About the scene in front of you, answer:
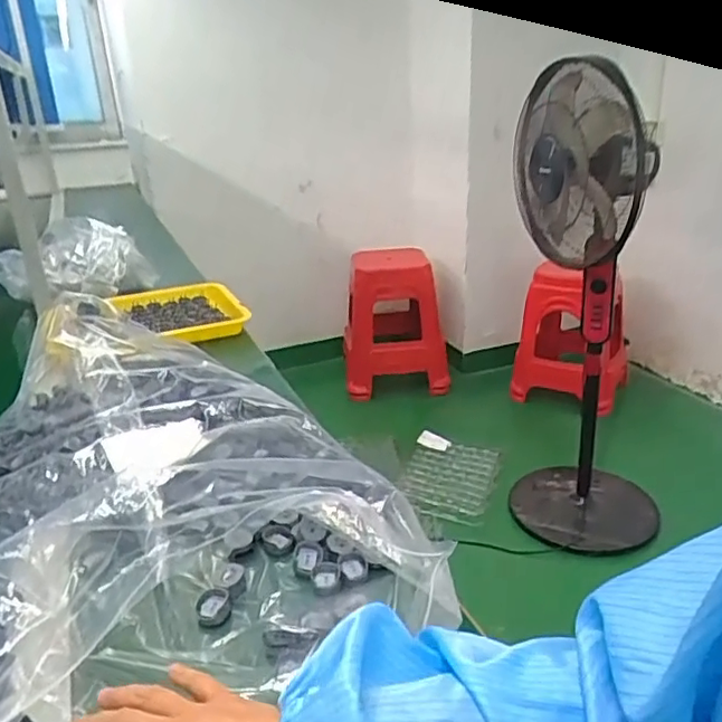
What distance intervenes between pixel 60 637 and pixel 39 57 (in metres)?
2.565

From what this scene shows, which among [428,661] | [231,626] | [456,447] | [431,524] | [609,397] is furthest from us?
[609,397]

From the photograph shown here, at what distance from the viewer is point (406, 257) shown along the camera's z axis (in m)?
2.402

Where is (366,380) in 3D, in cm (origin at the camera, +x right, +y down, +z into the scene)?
(1.9, 7.4, 246.0)

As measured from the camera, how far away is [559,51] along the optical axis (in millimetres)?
1552

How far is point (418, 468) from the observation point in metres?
1.937

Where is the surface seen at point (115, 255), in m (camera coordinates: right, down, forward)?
(-0.480, -0.206, 1.273)

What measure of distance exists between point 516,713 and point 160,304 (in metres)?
1.016

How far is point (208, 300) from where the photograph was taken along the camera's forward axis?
4.012 feet

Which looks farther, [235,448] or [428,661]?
[235,448]

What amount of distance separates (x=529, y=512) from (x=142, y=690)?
4.867ft

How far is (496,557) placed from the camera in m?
1.652

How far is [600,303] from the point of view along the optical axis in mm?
1541

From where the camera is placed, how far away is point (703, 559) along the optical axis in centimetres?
35.8

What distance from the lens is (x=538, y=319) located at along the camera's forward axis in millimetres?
2289

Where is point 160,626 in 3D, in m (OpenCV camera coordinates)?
(-0.157, 0.207, 0.508)

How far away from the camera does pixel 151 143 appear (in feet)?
7.217

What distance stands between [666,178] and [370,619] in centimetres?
231.0

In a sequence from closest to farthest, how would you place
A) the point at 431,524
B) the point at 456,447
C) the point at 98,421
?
the point at 98,421 → the point at 431,524 → the point at 456,447

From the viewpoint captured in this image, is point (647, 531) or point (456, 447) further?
point (456, 447)

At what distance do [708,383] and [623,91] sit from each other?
1.352 meters

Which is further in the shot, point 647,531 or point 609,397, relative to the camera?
point 609,397
